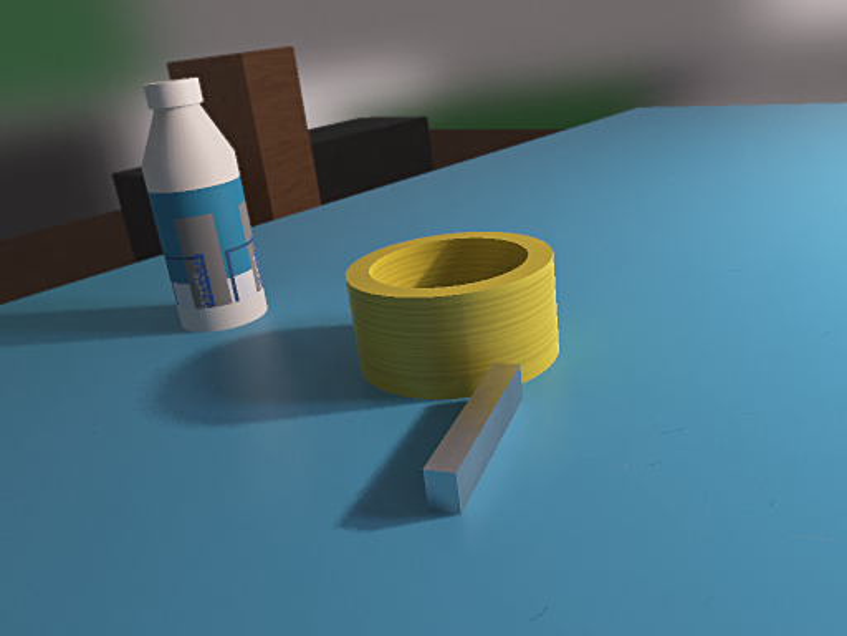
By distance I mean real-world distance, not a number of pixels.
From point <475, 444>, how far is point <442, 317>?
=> 0.069 metres
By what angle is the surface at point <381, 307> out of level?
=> 90°
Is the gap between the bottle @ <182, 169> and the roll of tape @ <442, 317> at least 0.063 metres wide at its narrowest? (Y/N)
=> Y
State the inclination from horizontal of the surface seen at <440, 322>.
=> 90°
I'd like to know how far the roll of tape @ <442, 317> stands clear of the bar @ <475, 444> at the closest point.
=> 0.004 metres
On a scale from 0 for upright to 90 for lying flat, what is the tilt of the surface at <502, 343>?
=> 0°
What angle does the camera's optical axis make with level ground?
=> 21°
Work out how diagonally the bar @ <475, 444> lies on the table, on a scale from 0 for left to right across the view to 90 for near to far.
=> 68°
